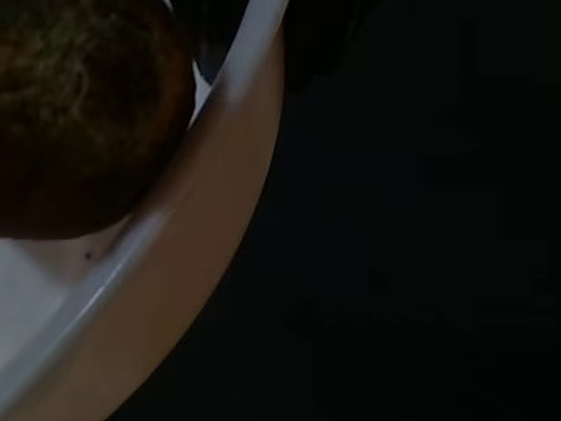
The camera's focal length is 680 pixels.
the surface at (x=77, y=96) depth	7.2 centimetres
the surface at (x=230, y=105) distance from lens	7.1 centimetres
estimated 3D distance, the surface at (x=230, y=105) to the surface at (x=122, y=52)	1.4 centimetres
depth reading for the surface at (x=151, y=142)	7.4 centimetres
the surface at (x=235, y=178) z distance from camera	7.8 centimetres
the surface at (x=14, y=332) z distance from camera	12.5 centimetres
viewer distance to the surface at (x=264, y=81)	7.4 centimetres
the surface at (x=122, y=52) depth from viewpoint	7.4 centimetres
